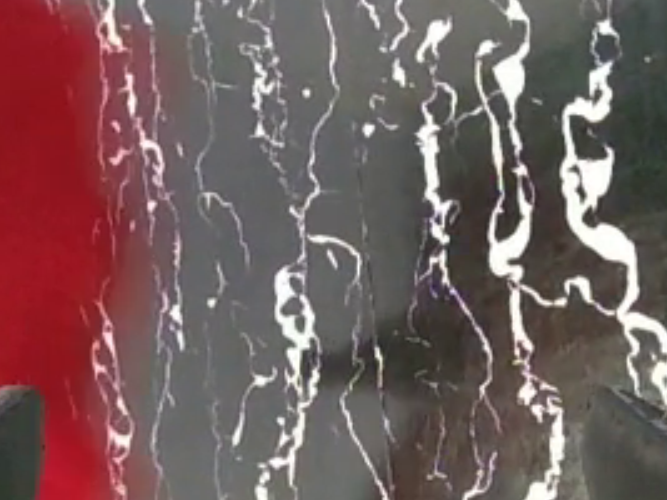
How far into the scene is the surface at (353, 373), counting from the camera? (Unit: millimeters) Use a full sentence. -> The surface at (353, 373) appears at a camera distance of 465 mm.
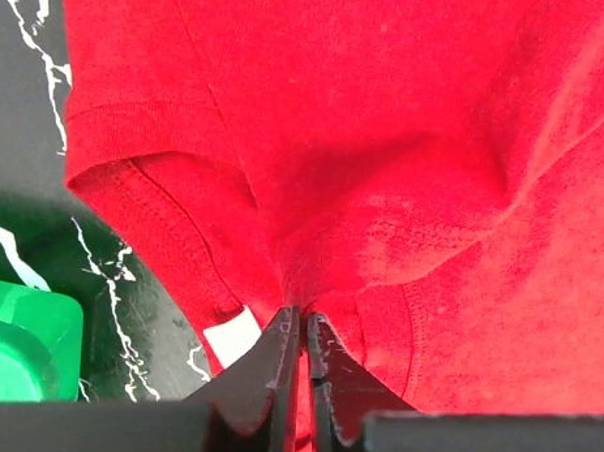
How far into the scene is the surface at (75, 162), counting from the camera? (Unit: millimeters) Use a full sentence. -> The surface at (75, 162) appears at a camera distance of 180 mm.
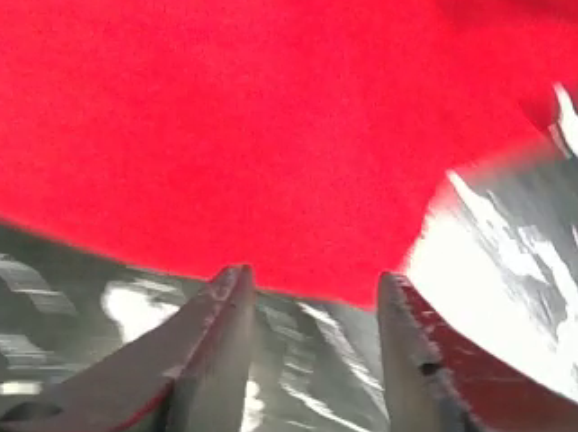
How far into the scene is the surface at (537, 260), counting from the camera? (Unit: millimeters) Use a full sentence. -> The surface at (537, 260) appears at a camera distance of 267 mm.
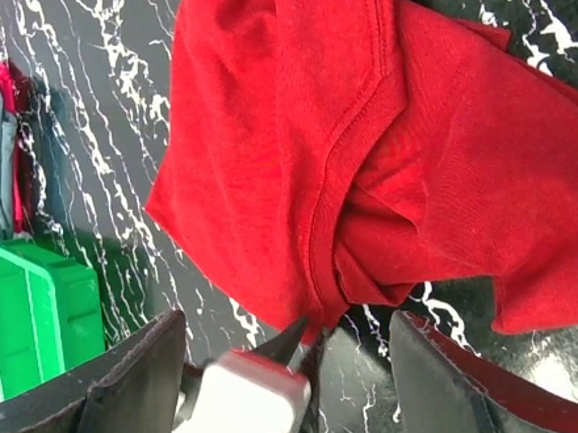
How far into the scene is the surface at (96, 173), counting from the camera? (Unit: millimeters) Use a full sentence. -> The surface at (96, 173) appears at a camera distance of 576 mm.
